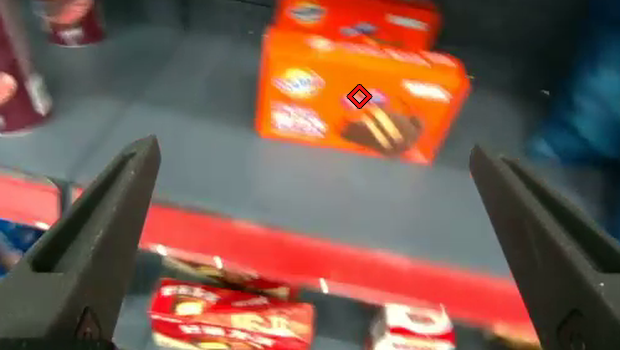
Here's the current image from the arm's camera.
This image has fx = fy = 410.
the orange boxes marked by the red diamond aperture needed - 10 cm
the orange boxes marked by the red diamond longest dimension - 17 cm
